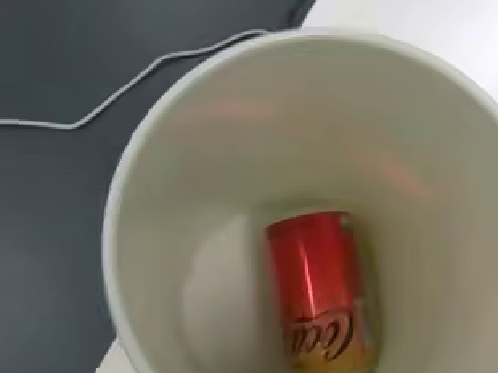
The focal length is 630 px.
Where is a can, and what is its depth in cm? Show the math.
Pixel: (320, 296)
Endpoints: (278, 305), (362, 290)
Size in the image = √((362 − 278)² + (305 − 290)²) = 85 px
Actual size ≈ 5.9 cm
Depth = focal length × actual size ÷ size in the image = 630 × 5.9 ÷ 85 = 43.7 cm
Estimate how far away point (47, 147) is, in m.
1.285
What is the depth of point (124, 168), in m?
0.270
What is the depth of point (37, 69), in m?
1.312
